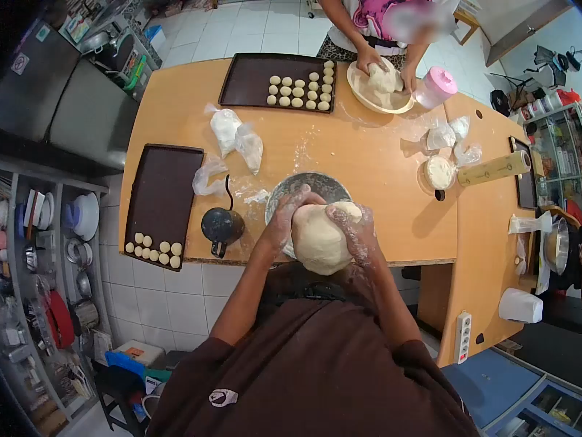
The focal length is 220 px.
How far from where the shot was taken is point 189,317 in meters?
1.308

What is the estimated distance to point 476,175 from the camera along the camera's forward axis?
21.83 inches

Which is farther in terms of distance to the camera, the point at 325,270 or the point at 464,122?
the point at 464,122

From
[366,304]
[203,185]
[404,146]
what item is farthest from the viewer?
[404,146]

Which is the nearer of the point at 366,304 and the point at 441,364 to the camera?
the point at 366,304

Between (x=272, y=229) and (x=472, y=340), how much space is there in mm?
980

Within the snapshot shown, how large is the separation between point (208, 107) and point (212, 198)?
293 millimetres

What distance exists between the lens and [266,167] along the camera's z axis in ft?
2.094

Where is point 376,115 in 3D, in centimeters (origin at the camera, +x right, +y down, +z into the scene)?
(28.1, -35.1, 65.9)

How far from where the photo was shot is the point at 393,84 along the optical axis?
0.526 m

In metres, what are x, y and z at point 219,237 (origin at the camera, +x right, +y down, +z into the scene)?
(-0.172, 0.043, 0.517)

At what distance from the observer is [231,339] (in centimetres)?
31.7

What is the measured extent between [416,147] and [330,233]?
53.4 cm

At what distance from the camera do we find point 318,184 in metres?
0.604

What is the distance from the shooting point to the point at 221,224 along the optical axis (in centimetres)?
51.1

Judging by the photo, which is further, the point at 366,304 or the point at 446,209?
the point at 446,209

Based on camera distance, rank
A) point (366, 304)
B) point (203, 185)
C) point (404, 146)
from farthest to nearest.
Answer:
point (404, 146)
point (203, 185)
point (366, 304)

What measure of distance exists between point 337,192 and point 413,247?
30.7cm

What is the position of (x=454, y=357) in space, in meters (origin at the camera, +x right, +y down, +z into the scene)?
(0.643, 0.557, 0.582)

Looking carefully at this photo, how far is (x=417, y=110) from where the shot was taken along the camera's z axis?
0.656 meters

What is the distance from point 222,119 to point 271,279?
1.538 feet

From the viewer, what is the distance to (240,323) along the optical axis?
1.076ft

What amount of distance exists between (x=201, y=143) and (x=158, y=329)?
56.41 inches
